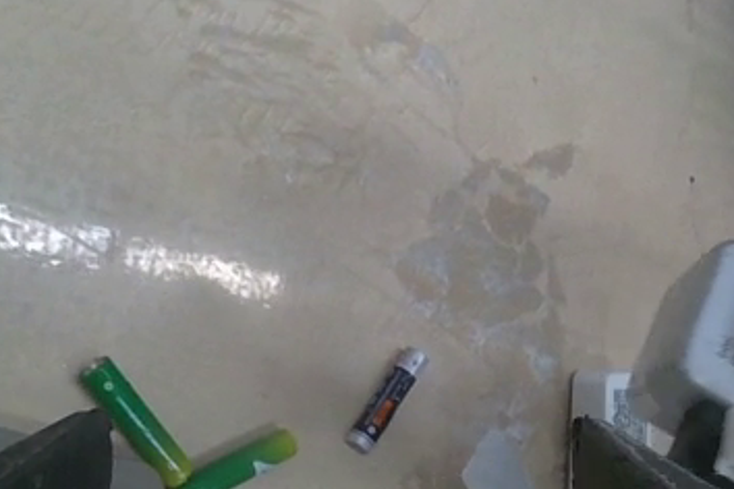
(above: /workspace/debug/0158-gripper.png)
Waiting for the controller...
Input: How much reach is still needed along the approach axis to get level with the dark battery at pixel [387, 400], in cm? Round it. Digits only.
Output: 8
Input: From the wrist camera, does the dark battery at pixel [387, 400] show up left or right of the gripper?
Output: right
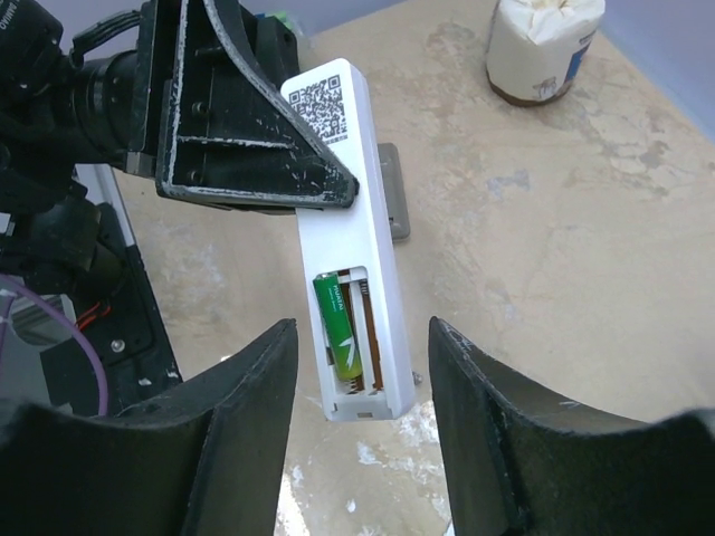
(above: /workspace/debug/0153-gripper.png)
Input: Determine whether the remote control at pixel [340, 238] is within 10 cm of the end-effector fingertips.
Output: Yes
